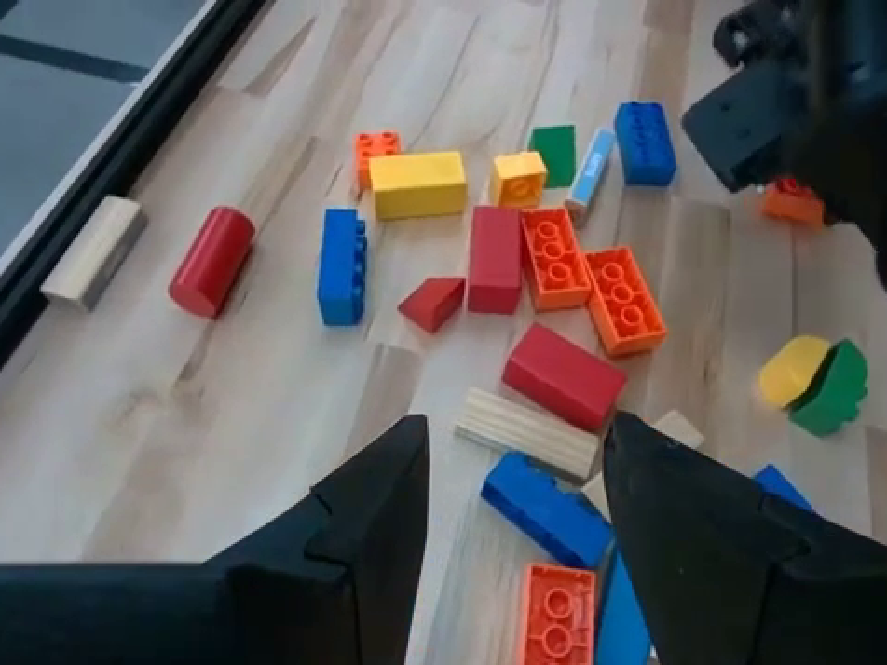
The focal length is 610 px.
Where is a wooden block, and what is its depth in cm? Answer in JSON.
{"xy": [77, 280], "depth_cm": 35.2}
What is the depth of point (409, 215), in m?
0.41
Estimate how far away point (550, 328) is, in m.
0.37
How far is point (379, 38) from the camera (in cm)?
49.9
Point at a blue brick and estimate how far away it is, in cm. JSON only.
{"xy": [546, 511], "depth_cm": 29.1}
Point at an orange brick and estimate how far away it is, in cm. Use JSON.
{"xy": [554, 259], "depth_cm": 37.4}
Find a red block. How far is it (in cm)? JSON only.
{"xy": [554, 371], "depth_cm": 33.0}
